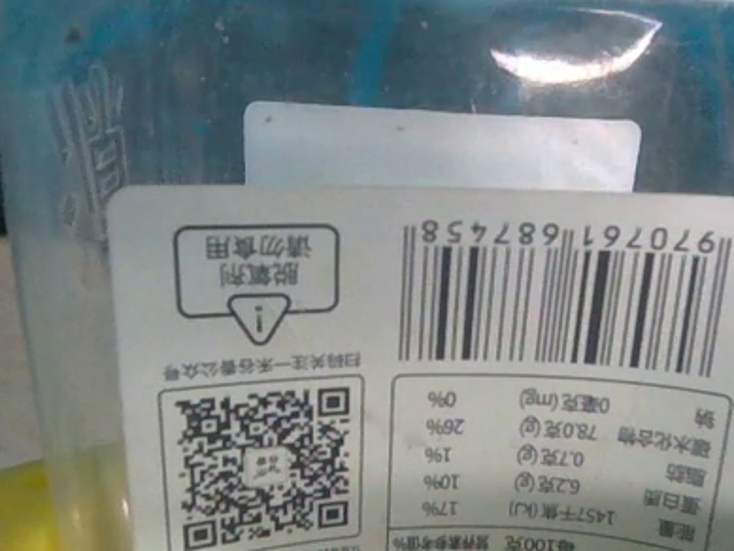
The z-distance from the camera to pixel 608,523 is 0.072 meters.
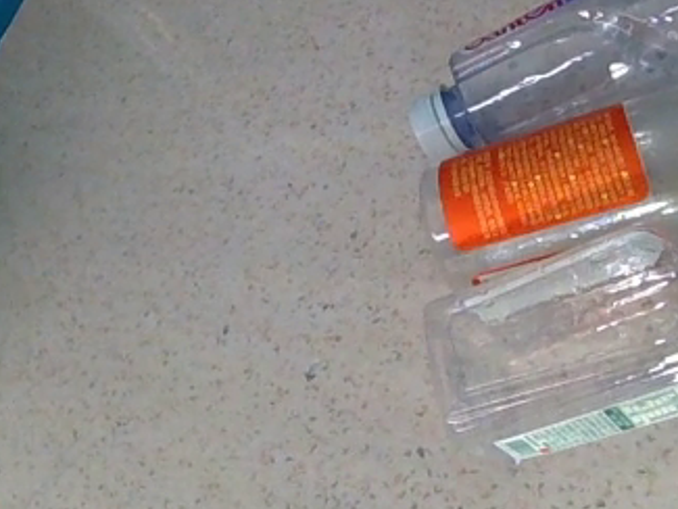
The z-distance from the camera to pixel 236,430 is 0.405 meters.
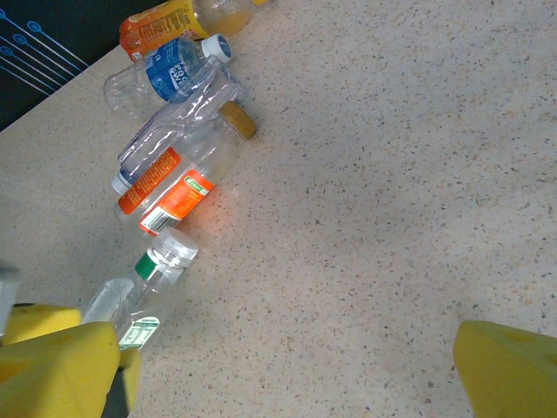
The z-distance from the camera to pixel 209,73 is 0.366 meters.
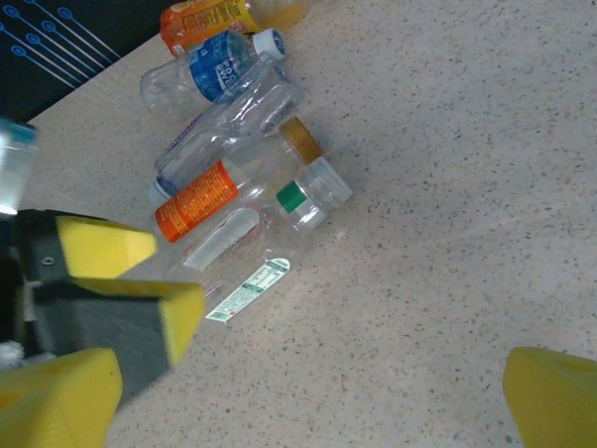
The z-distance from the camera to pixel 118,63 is 0.597 meters.
